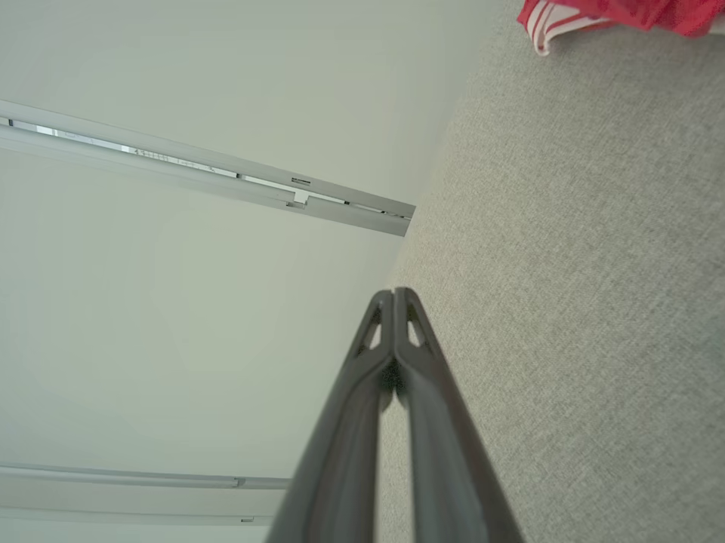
1. Which of the spot at pixel (186, 233) and the spot at pixel (516, 338) is at the greater distance from the camera?
A) the spot at pixel (186, 233) B) the spot at pixel (516, 338)
A) the spot at pixel (186, 233)
2. For my depth test, please say which of the spot at pixel (523, 438) and the spot at pixel (140, 456) is the farther object.
A) the spot at pixel (140, 456) B) the spot at pixel (523, 438)
A) the spot at pixel (140, 456)
3. How much farther than the spot at pixel (35, 115) is the spot at pixel (274, 349) from the camera?
A) 33.9 cm B) 15.7 cm C) 23.1 cm
A) 33.9 cm
4. Say the depth of the spot at pixel (421, 119).
A) 36.0 cm B) 68.1 cm
B) 68.1 cm
5. Estimate the real-world distance between the spot at pixel (516, 338) and the spot at pixel (421, 119).
A) 57.7 cm B) 121.1 cm C) 27.5 cm D) 13.1 cm
A) 57.7 cm
